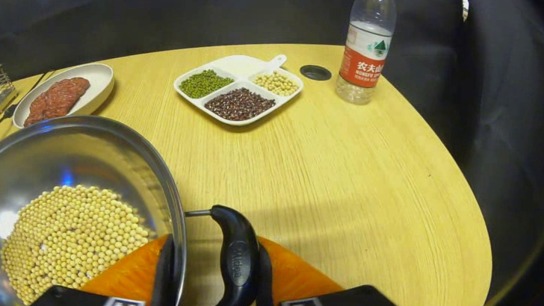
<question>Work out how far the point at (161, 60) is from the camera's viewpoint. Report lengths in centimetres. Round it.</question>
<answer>43 cm</answer>
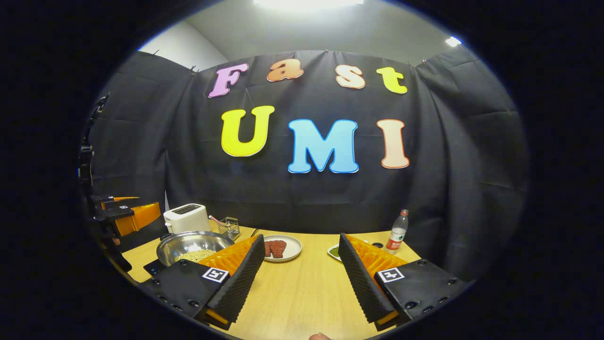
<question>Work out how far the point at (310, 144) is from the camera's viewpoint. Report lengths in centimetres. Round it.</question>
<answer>76 cm</answer>
